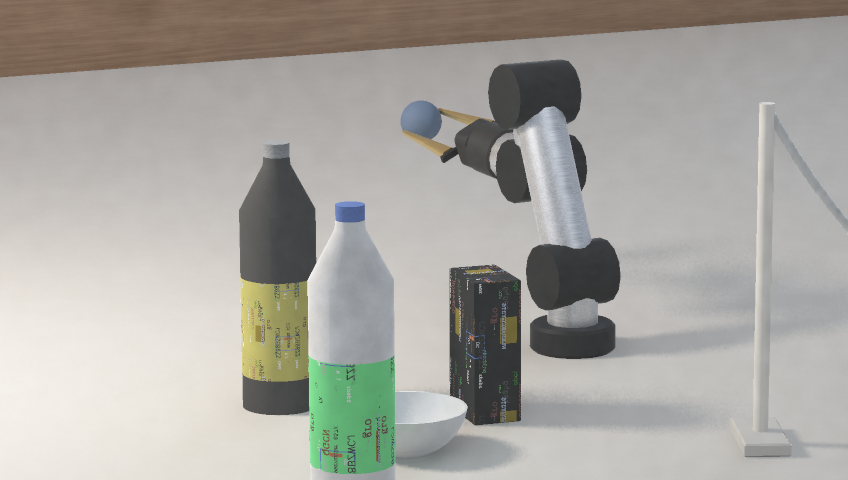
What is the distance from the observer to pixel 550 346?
11.063 feet

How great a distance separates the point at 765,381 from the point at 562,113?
0.58m

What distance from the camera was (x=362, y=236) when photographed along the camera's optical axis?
8.980ft

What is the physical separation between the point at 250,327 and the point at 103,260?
0.87m

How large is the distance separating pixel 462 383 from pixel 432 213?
3.876 feet

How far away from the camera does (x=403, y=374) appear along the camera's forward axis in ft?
10.83

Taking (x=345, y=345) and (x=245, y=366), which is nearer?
(x=345, y=345)

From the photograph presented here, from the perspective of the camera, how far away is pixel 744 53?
6005 mm

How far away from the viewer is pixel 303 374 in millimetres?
3125

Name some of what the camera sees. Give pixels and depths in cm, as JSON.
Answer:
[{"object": "ball", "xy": [421, 119], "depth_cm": 369.0}, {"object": "bottle", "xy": [276, 286], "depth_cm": 309.2}]

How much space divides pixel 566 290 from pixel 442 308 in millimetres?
325

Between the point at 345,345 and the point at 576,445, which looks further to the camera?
the point at 576,445

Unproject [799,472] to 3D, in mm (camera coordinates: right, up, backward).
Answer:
(400, -248, -2892)

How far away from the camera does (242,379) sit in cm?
315.4

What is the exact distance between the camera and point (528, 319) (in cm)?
357.4

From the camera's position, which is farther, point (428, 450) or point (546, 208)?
point (546, 208)

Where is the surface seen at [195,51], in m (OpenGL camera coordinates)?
(-0.497, 0.410, -5.898)

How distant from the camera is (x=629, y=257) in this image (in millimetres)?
3945
